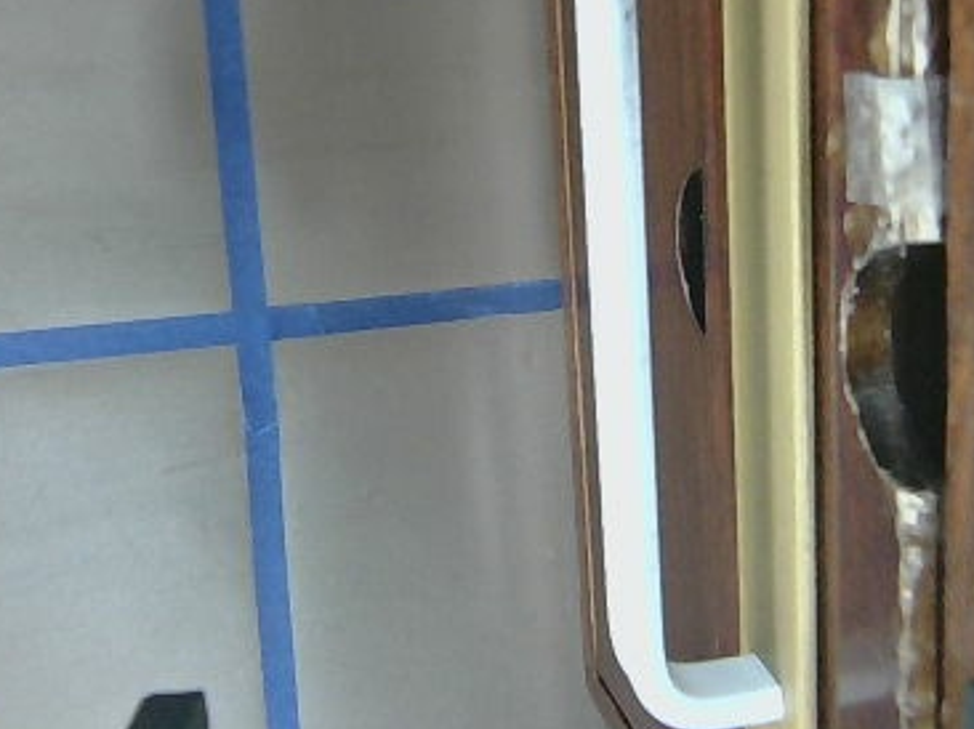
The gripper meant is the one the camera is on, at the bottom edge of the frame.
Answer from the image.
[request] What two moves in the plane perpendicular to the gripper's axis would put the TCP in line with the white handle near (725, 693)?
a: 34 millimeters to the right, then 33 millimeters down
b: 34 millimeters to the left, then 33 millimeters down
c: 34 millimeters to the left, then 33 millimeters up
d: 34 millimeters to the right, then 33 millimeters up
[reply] a
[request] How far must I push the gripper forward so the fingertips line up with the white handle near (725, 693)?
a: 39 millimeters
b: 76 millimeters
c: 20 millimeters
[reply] b
